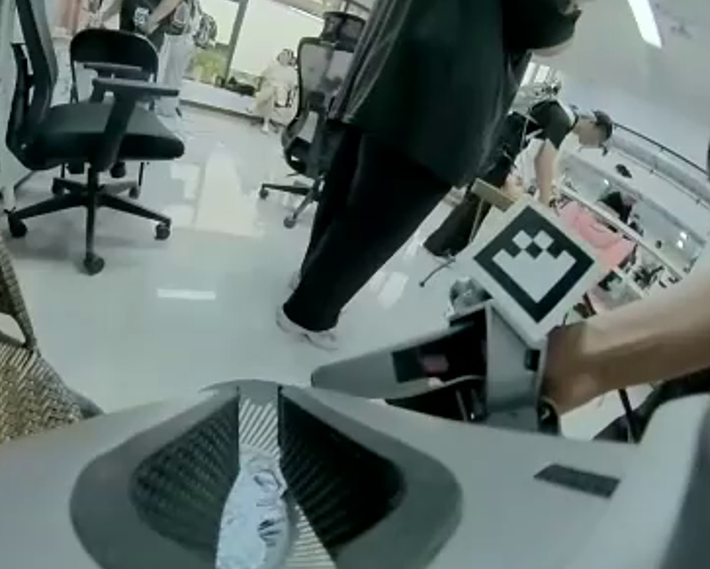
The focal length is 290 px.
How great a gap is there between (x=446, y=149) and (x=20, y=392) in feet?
2.772

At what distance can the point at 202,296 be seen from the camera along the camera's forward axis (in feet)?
2.997

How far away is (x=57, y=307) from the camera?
0.561 metres

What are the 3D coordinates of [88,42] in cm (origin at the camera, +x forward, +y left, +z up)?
(64.8, 104.9, 104.7)

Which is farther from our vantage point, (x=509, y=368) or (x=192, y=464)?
(x=509, y=368)

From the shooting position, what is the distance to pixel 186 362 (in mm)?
708

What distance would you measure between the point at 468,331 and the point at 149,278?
100.0 centimetres

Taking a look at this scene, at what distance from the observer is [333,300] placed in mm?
973

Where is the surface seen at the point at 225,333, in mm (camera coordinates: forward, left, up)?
(858, 390, -162)

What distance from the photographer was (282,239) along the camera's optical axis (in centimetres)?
147.2

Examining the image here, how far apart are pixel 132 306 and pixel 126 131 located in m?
0.546

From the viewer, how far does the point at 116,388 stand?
54.3 centimetres

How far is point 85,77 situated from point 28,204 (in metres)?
0.714

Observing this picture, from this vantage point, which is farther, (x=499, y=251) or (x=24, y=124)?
(x=24, y=124)

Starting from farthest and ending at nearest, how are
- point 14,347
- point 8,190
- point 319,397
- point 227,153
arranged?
point 227,153 → point 8,190 → point 14,347 → point 319,397

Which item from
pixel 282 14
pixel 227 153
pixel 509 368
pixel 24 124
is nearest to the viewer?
pixel 509 368

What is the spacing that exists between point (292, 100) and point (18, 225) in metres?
3.880

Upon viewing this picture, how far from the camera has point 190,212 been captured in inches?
50.09

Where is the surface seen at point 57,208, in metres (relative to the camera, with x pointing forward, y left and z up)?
(0.681, 1.048, 0.256)

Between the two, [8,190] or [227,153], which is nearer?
[8,190]

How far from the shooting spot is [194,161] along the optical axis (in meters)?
1.798

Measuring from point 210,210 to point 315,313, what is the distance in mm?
861

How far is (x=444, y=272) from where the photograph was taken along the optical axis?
7.017ft
